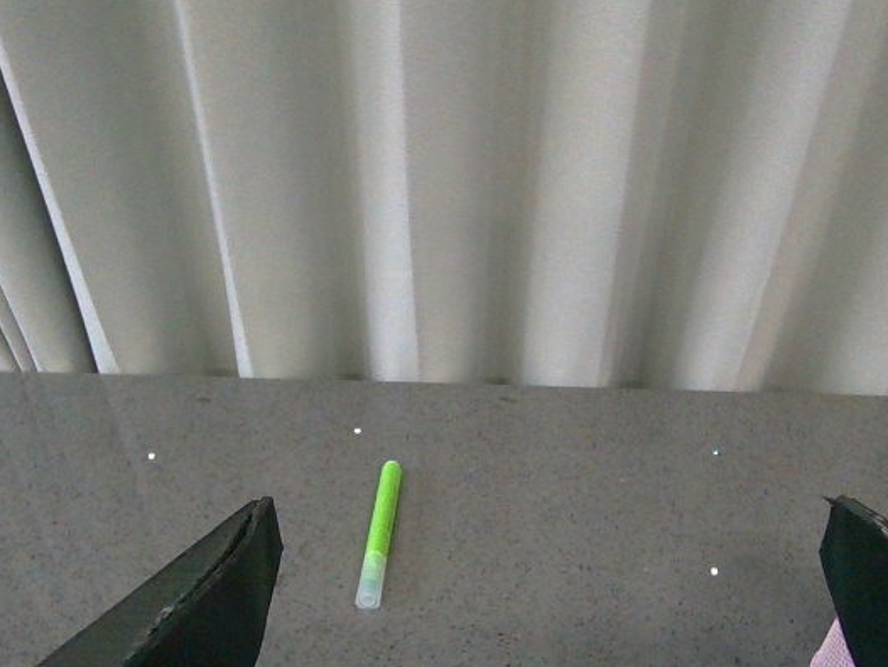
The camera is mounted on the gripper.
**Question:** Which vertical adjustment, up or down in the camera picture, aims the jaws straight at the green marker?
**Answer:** down

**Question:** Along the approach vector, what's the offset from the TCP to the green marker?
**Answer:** 11.0 in

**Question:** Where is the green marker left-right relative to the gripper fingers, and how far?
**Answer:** left by 3.2 in

